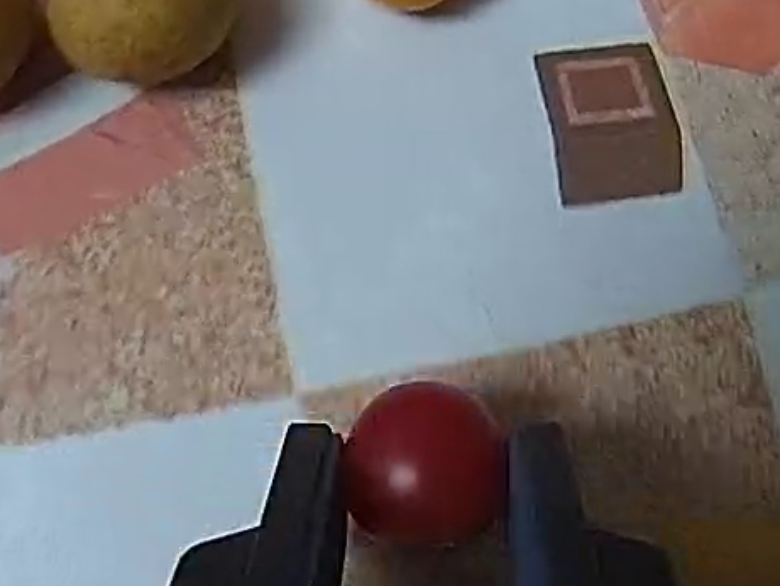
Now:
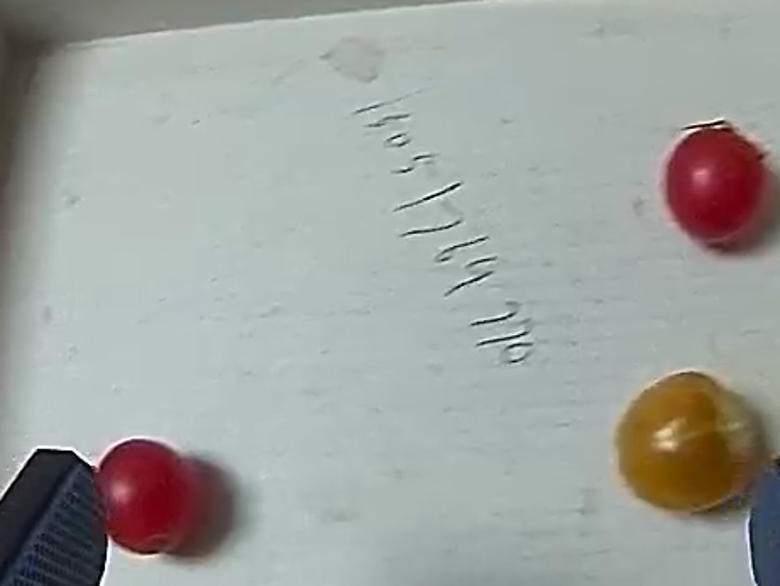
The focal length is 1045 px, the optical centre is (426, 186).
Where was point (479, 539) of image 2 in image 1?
out of view
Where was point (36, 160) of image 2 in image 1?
out of view
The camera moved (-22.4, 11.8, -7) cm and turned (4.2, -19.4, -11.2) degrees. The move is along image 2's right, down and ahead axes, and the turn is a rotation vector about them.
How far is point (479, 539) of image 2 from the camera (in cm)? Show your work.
In image 1: out of view, so can't triangulate
Estimated depth ≈ 17.4 cm
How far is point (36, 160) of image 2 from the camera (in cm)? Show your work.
In image 1: out of view, so can't triangulate
Estimated depth ≈ 22.5 cm
